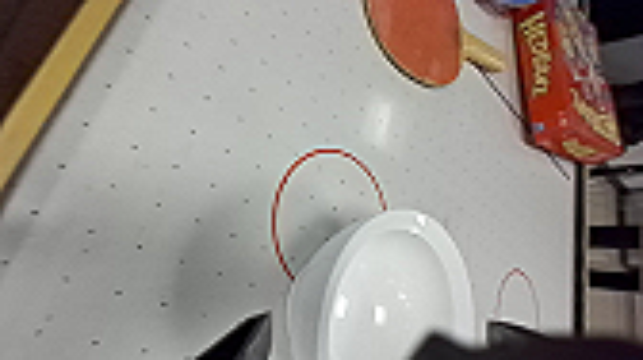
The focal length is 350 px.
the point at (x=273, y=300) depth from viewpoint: 24.2 centimeters.
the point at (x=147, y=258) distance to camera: 19.6 centimeters.
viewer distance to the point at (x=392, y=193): 33.4 centimeters.
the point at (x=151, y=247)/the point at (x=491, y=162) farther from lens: The point at (x=491, y=162).
